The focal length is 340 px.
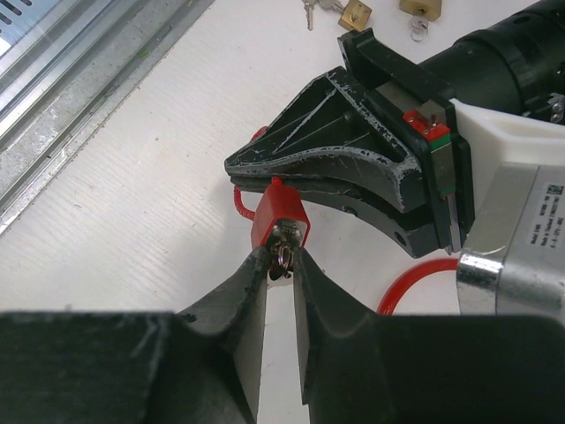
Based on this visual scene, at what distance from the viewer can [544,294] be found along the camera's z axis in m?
0.072

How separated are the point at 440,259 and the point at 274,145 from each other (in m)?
0.251

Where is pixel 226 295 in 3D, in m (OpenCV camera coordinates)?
(-0.015, 0.021, 0.091)

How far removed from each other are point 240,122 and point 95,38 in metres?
0.141

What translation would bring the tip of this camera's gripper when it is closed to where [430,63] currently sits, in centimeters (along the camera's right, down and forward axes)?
(6.6, -8.4, 0.1)

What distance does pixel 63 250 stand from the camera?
27.0 cm

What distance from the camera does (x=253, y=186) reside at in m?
0.201

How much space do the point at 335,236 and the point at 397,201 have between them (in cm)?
20.4

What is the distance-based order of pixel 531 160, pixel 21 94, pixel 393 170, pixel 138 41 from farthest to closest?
pixel 138 41
pixel 21 94
pixel 393 170
pixel 531 160

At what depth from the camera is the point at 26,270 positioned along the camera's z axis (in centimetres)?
26.3

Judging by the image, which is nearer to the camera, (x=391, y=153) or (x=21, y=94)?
(x=391, y=153)

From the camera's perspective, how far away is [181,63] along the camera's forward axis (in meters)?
0.306

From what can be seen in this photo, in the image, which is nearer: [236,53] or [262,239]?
[262,239]

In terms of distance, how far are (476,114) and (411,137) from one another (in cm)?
2.0

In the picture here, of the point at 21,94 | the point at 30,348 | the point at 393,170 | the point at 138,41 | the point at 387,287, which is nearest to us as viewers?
the point at 30,348

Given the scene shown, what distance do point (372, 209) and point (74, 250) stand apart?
0.787 ft

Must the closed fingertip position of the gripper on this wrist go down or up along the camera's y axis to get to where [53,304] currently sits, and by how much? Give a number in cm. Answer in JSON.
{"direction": "down", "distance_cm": 5.2}

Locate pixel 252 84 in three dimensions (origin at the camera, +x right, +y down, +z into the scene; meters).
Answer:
(-0.030, -0.122, 0.321)

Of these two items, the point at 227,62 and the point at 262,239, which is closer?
the point at 262,239

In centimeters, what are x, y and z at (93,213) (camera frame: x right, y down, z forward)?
(-15.5, -0.1, 27.8)

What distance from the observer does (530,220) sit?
0.260 ft

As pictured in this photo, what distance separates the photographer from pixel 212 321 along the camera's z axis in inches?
2.81

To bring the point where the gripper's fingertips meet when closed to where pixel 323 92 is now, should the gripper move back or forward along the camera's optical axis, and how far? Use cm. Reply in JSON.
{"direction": "forward", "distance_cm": 3.5}

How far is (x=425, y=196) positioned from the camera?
0.127 metres

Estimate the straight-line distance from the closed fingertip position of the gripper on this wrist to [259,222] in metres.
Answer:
0.020

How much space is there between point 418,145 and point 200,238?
0.223 meters

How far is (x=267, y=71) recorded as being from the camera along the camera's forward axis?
32.6 cm
